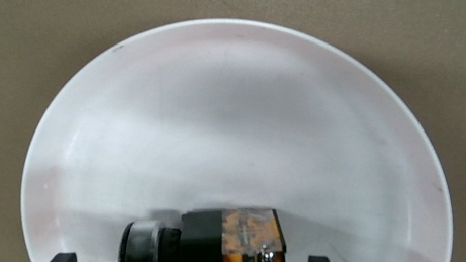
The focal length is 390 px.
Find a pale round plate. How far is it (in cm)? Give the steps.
Position in the image: (200, 113)
Opposite edges: (22, 191), (447, 191)
Size in the image = 447 - 22 = 425 px
Physical size ≈ 17.7 cm
Distance from the camera = focal length · physical size / size in the image = 390 · 17.7 / 425 = 16.2 cm
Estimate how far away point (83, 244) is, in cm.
19.7
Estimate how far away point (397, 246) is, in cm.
17.2
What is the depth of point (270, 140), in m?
0.172
